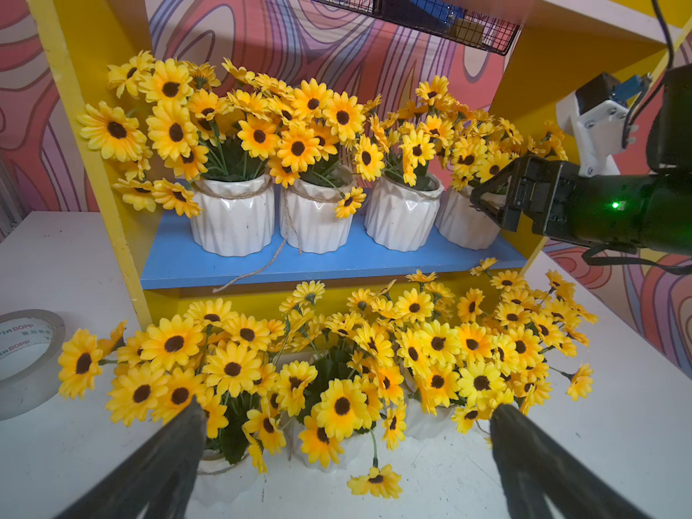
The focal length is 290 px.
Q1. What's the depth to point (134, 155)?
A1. Somewhere near 205 millimeters.

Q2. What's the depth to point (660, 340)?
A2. Somewhere near 604 millimeters.

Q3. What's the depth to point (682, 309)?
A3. Somewhere near 571 millimeters.

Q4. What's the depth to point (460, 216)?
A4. Somewhere near 403 millimeters.

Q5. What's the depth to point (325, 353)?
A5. Somewhere near 317 millimeters.

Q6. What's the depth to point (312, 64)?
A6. Somewhere near 550 millimeters.

